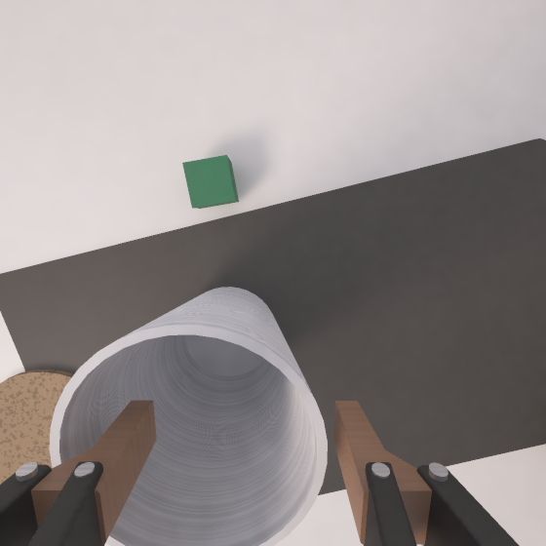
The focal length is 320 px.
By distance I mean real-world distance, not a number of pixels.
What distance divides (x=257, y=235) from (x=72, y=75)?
0.437ft

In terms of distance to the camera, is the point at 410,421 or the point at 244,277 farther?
the point at 410,421

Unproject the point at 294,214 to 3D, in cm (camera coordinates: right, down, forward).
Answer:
(1.3, -3.5, 19.1)

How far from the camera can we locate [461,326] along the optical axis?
20.6 centimetres

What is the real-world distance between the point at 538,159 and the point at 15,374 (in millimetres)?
348

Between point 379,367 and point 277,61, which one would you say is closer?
point 277,61

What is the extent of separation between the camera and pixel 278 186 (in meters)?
0.189

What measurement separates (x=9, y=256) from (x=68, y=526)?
0.181 m

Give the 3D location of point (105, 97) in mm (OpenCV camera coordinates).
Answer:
(-93, -97, 179)

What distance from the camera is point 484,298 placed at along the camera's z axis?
20.3cm

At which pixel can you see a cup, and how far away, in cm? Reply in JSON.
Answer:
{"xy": [209, 423], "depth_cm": 16.6}

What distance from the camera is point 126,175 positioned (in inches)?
7.34

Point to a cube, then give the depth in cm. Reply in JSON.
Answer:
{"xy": [211, 181], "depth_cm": 16.6}

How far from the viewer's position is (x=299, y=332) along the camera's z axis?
0.205 meters

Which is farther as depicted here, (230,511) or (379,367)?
(379,367)

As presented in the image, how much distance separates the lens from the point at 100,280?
7.73 inches

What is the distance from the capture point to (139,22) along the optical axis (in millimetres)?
173

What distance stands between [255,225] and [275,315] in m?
0.057

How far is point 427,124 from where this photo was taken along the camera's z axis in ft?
0.606
